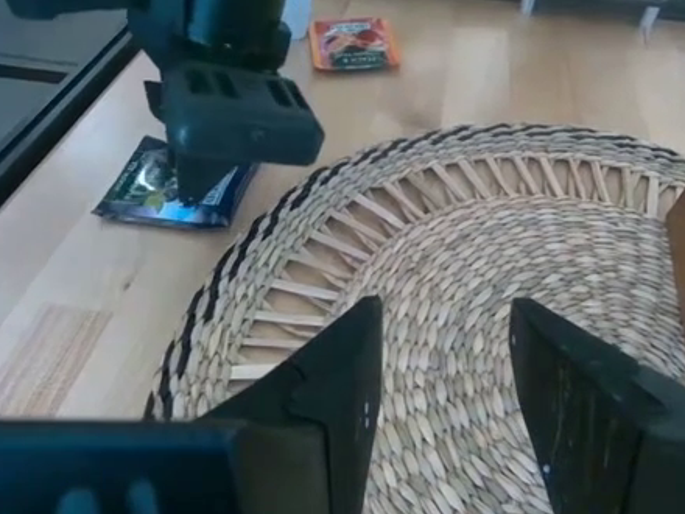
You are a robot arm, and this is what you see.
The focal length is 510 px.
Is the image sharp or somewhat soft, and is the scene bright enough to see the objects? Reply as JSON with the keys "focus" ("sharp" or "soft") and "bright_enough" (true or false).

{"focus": "soft", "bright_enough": true}

Answer this for the image: the spot at pixel (500, 464) closer to the camera than the spot at pixel (657, 39)?

Yes.

Distance of the spot at pixel (101, 69) relative to the spot at pixel (203, 293)? No need to be exact. Tell me briefly.

Looks like 0.22 m.

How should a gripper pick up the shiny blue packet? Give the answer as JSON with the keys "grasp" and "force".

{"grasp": "pinch it by an exposed edge, keeping clear of the dark equipment above it", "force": "gentle"}

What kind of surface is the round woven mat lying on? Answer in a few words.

A light wooden surface

